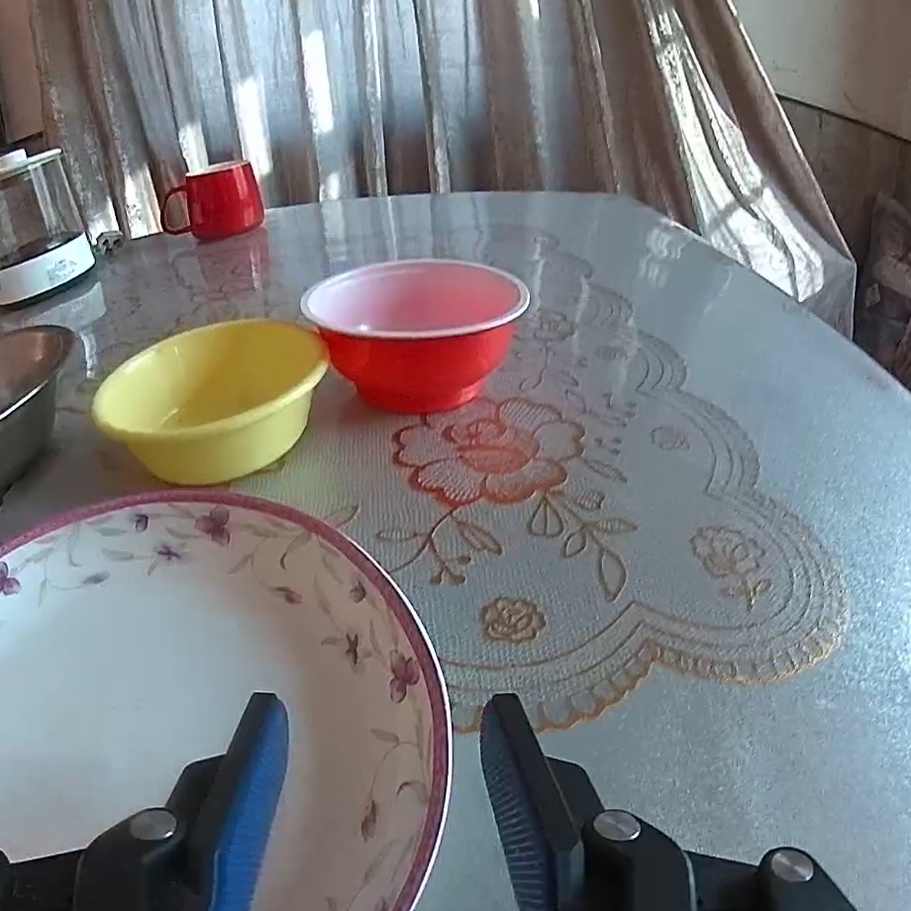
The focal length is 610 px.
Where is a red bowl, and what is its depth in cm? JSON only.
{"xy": [409, 354], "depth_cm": 26.3}
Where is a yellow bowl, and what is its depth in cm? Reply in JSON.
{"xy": [211, 402], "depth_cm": 31.1}
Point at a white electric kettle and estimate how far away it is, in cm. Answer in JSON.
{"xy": [30, 237], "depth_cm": 52.9}
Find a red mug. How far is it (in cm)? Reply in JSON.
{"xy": [223, 197], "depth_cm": 59.1}
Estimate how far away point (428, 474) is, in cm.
26.5
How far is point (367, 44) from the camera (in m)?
1.261
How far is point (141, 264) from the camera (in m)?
0.596
